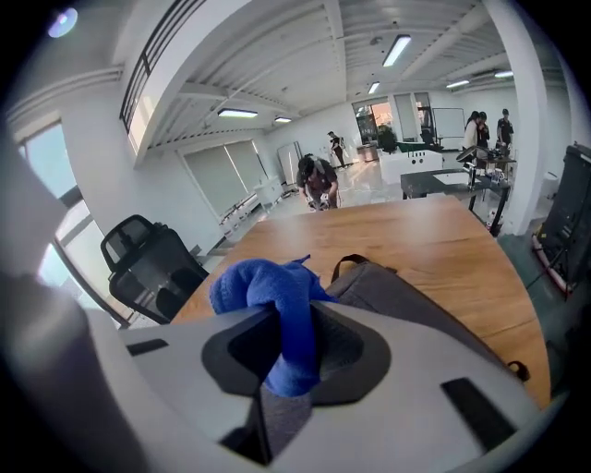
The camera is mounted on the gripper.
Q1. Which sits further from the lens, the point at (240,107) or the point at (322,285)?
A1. The point at (240,107).

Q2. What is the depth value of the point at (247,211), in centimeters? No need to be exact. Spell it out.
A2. Four hundred thirty-three centimetres.

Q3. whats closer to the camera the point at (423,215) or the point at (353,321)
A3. The point at (353,321).

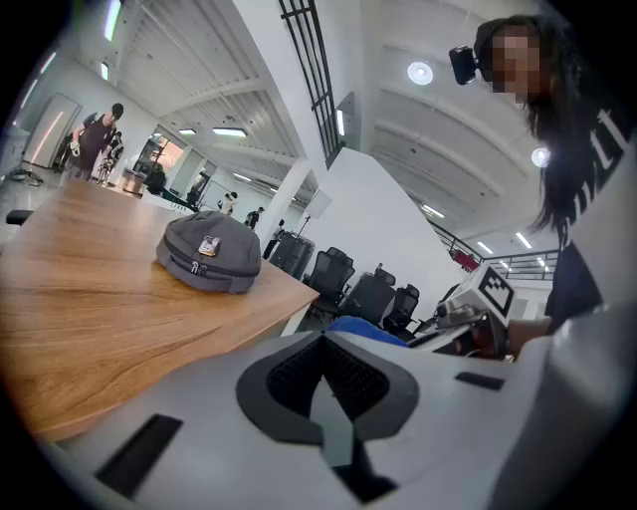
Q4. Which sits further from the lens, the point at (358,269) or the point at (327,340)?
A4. The point at (358,269).

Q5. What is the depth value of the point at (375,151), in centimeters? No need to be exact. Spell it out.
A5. Four hundred forty centimetres.

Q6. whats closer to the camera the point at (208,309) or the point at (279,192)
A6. The point at (208,309).

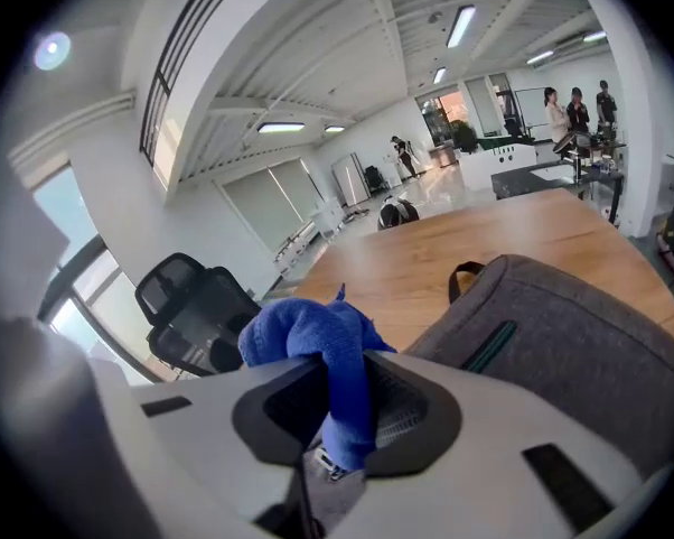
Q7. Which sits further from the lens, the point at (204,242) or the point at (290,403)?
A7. The point at (204,242).

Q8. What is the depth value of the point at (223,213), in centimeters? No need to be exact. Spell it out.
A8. Three hundred eleven centimetres.

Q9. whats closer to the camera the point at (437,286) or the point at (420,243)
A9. The point at (437,286).

